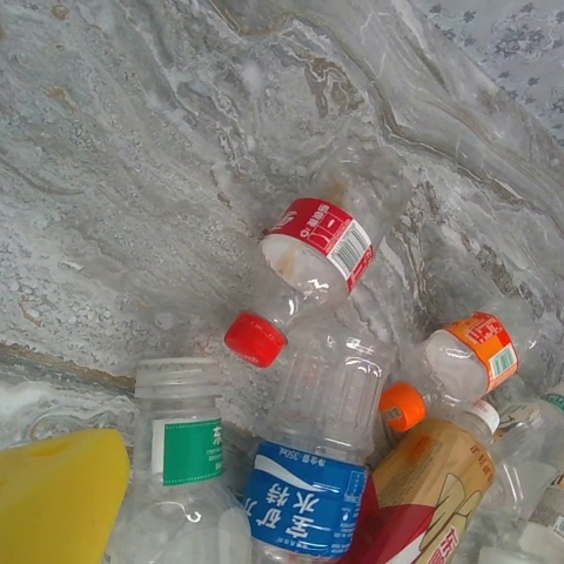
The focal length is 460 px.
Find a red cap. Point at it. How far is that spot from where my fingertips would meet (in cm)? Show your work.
Where the fingertips would meet: pixel (355, 456), depth ≈ 9.3 cm
Red cap: pixel (253, 337), depth ≈ 24.3 cm
Forward = object depth - fingertip depth = 24.3 - 9.3 = 15.0 cm
Right of the fingertips ≈ -5.2 cm
Down from the fingertips ≈ -0.6 cm
Straight-line distance = sqrt(forward^2 + right^2 + down^2) = sqrt(15.0^2 + (-5.2)^2 + (-0.6)^2) = 15.9 cm
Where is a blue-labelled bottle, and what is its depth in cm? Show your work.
Pixel: (308, 481)
Opposite edges: (264, 435), (365, 460)
Apparent size = sqrt((365 - 264)^2 + (460 - 435)^2) = 104 px
Physical size ≈ 5.8 cm
Distance = focal length * physical size / apparent size = 460 * 5.8 / 104 = 25.7 cm
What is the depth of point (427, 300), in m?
0.389
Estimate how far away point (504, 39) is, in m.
0.469
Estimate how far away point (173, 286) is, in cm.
26.1
